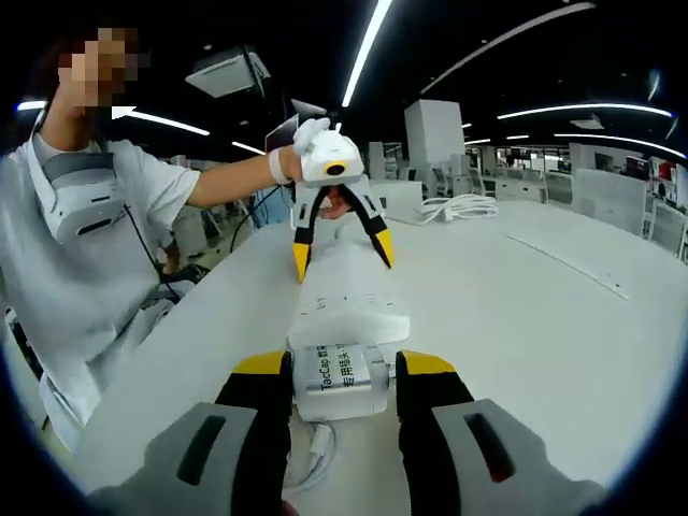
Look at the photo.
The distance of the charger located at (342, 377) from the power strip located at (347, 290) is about 4 inches.
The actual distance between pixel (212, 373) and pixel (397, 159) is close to 238 inches.
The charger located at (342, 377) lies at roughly 4 inches from the camera.
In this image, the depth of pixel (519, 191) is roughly 81 inches.
